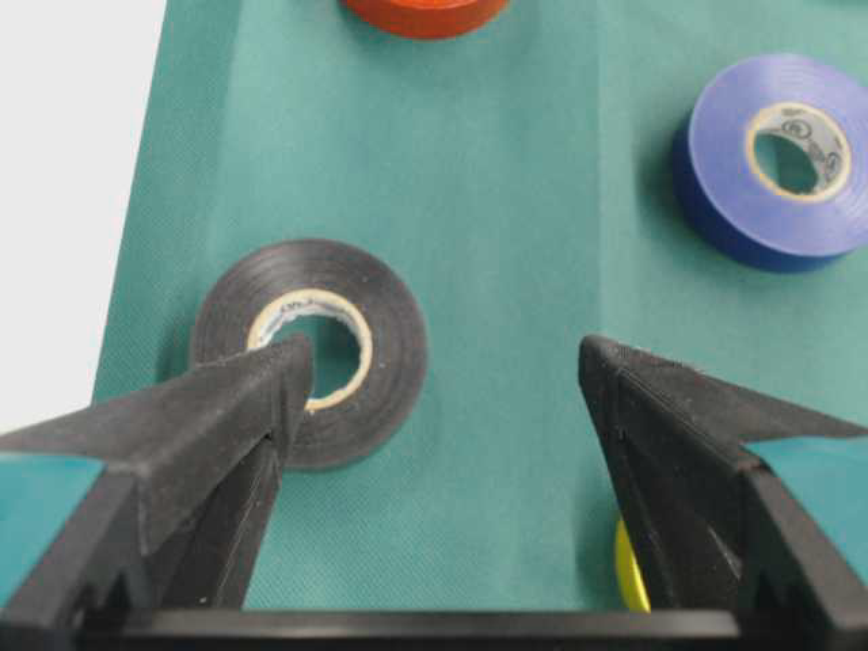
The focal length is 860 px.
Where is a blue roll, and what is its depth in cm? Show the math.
Location: (794, 98)
Edge pixels: (770, 56), (770, 269)
Span in pixels = 269 - 56 = 213 px
Physical span ~ 7.2 cm
Depth = focal length * physical span / span in pixels = 860 * 7.2 / 213 = 29.1 cm
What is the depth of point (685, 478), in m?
0.114
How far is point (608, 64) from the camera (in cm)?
30.6
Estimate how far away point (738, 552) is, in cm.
10.1
